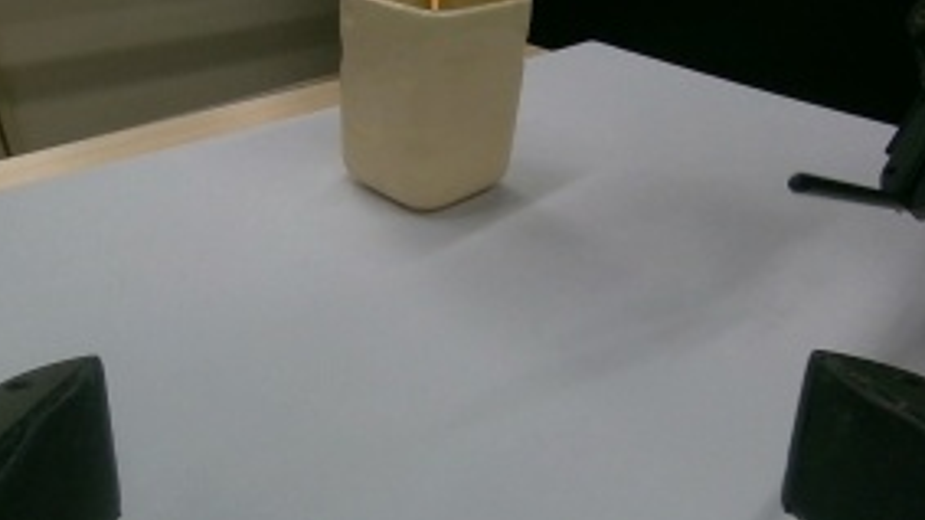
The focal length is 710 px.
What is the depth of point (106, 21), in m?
1.439
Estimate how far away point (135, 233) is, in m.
0.381
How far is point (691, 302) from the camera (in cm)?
34.4
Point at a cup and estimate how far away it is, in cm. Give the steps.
Location: (436, 86)
Edge pixels: (436, 8), (436, 207)
Size in the image = 207 - 8 = 199 px
Physical size: about 10.5 cm
Distance = focal length * physical size / size in the image = 710 * 10.5 / 199 = 37.5 cm
